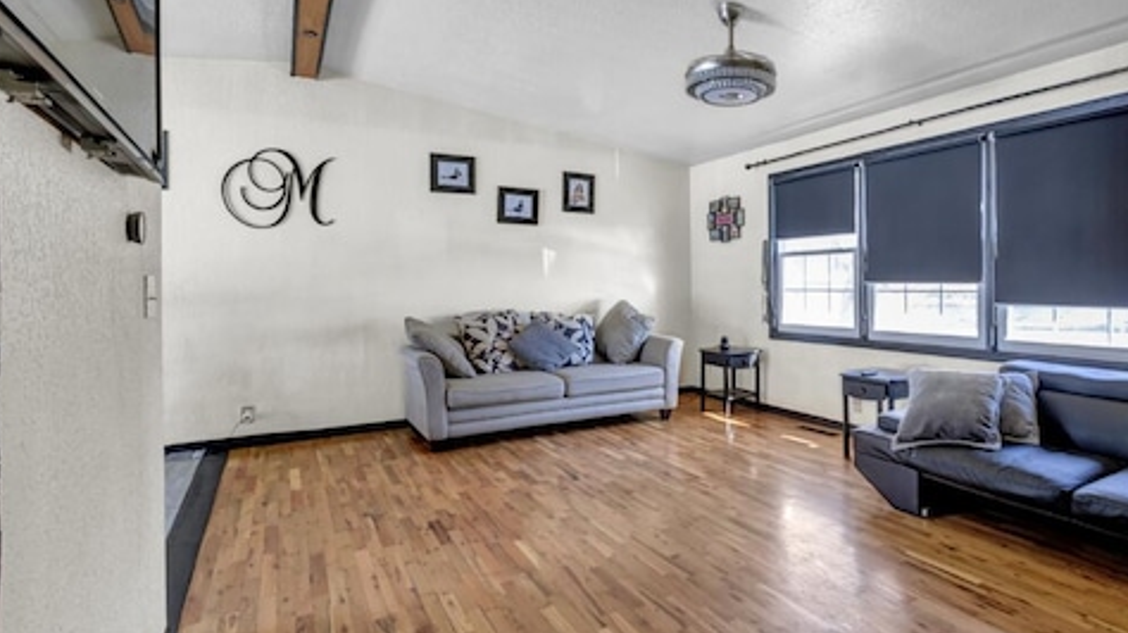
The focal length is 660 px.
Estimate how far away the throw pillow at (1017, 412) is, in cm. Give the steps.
Endpoints: (1015, 371), (1021, 444)
True size ≈ 35.3 cm
Apparent size = √((1021 - 1015)² + (444 - 371)²) = 73 px
Depth = focal length · true size / apparent size = 660 · 35.3 / 73 = 319.2 cm
